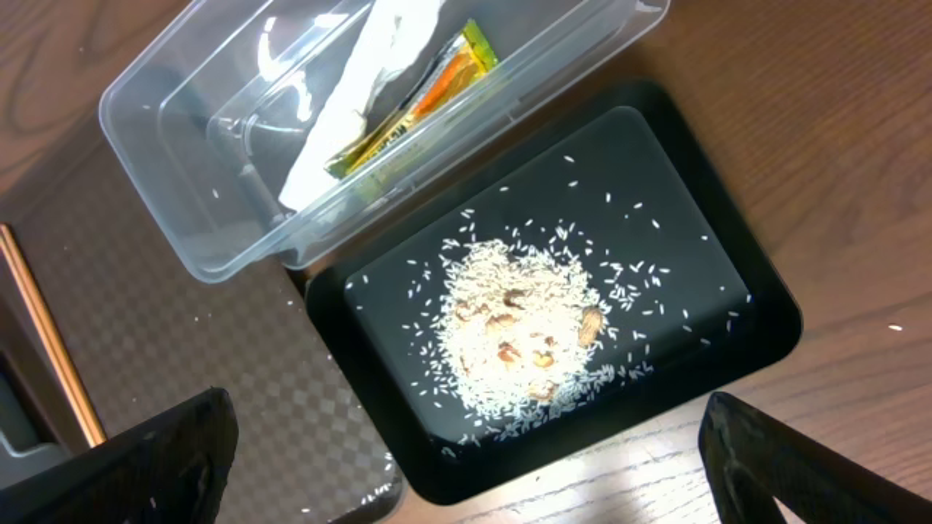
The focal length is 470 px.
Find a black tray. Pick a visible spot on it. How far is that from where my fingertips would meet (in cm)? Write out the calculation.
Where the fingertips would meet: at (460, 433), depth: about 9.5 cm
Black tray: at (622, 147), depth: about 30.5 cm
Ahead = object depth - fingertip depth = 30.5 - 9.5 = 21.0 cm
Right of the fingertips: about 10.4 cm
Down from the fingertips: about -10.8 cm
Straight-line distance = sqrt(ahead^2 + right^2 + down^2) = sqrt(21.0^2 + 10.4^2 + (-10.8)^2) = 25.8 cm
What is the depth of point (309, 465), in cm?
39.3
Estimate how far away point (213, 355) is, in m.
0.401
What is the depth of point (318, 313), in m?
0.353
